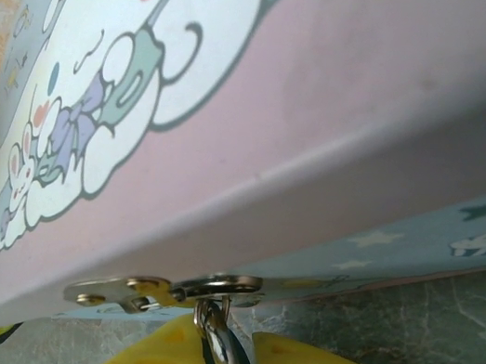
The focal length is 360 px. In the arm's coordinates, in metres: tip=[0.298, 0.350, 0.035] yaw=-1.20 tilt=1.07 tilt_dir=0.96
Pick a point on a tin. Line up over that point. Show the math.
Tin: pixel (311, 127)
Where the gripper would land: (242, 344)
Error right in the image ≈ 0.056 m
Error up in the image ≈ 0.017 m
Image right, in the arm's axes = (cos(yaw), sin(yaw)) = (cos(-1.20), sin(-1.20)) = (0.362, -0.932)
Image up, in the arm's axes = (-sin(yaw), cos(yaw)) = (0.932, 0.362)
Move = error right · image right + error up · image up = 0.056 · (0.362, -0.932) + 0.017 · (0.932, 0.362) = (0.036, -0.046) m
Target = tip + move = (0.298, 0.350) + (0.036, -0.046) = (0.334, 0.304) m
Length of the move = √(0.036² + (-0.046)²) = 0.058 m
Lined up to begin with (within 0.02 m)? 0.058 ≥ 0.02, so no
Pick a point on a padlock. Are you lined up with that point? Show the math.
Padlock: pixel (228, 359)
Where the gripper would land: (242, 344)
Error right in the image ≈ 0.015 m (measured parallel to the ground, though from here the point appears left of the landing spot)
Error up in the image ≈ -0.003 m
Image right, in the arm's axes = (cos(yaw), sin(yaw)) = (cos(-1.20), sin(-1.20)) = (0.362, -0.932)
Image up, in the arm's axes = (-sin(yaw), cos(yaw)) = (0.932, 0.362)
Move = error right · image right + error up · image up = 0.015 · (0.362, -0.932) + (-0.003) · (0.932, 0.362) = (0.003, -0.015) m
Target = tip + move = (0.298, 0.350) + (0.003, -0.015) = (0.301, 0.335) m
Length of the move = √(0.003² + (-0.015)²) = 0.015 m
Lined up (within 0.02 m)? 0.015 < 0.02, so yes
